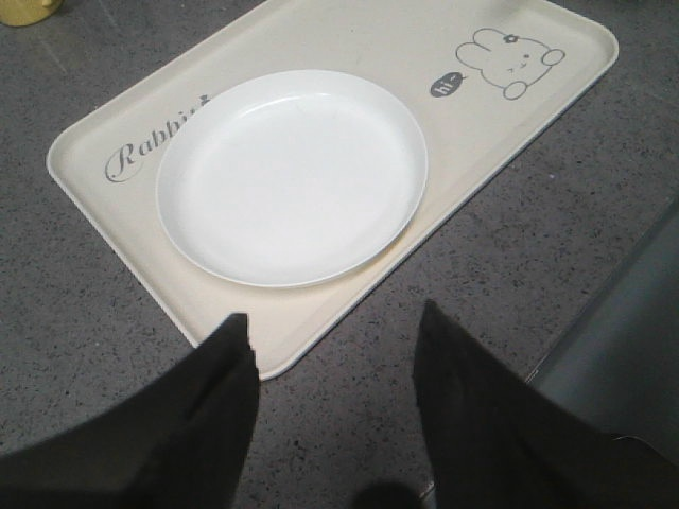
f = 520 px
far object point (x=554, y=47) vs point (x=459, y=402) = Point (x=554, y=47)
point (x=157, y=167) depth (from camera) = 391 millimetres
point (x=495, y=345) vs point (x=617, y=173) nearer camera = Point (x=495, y=345)
lens-to-point (x=212, y=204) distance = 365 millimetres
point (x=192, y=256) camera range = 329 millimetres
measured distance point (x=459, y=402) to point (x=212, y=204) = 297 millimetres
point (x=554, y=47) ↔ point (x=495, y=345) distance = 253 millimetres
d(point (x=192, y=256), point (x=157, y=167)) = 100 millimetres
